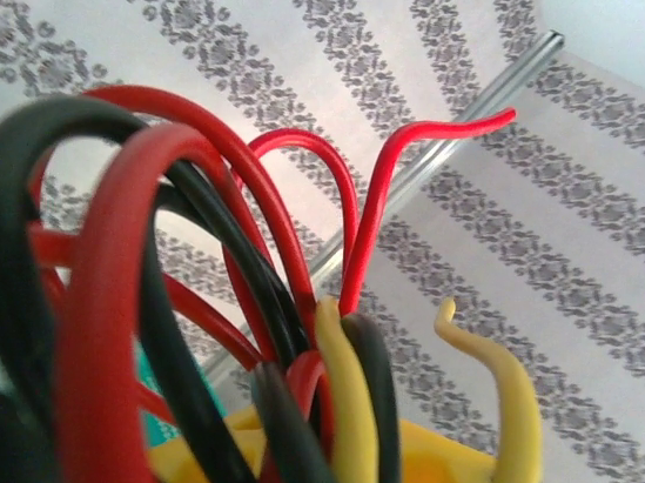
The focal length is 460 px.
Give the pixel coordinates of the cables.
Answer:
[176,324]

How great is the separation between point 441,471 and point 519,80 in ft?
3.028

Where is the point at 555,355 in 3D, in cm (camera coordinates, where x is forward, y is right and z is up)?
(70.4, 35.5, -17.4)

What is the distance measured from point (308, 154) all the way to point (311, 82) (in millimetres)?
118

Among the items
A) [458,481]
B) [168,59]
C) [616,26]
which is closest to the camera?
[458,481]

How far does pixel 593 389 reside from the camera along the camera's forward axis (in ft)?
2.191

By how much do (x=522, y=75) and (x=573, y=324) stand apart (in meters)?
0.456

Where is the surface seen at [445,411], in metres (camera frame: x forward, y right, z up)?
(0.746, 0.201, -0.277)

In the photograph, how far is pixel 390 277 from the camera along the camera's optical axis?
0.864 m

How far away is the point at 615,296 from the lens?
695 millimetres

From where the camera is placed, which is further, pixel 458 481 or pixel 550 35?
pixel 550 35

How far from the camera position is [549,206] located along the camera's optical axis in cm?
78.1

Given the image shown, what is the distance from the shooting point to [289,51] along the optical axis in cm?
59.2

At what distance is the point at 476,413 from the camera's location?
2.379ft

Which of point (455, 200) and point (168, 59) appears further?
point (455, 200)

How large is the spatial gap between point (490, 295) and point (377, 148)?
31.5cm

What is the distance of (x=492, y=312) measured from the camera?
765 mm

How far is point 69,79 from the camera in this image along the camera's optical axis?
0.461 metres
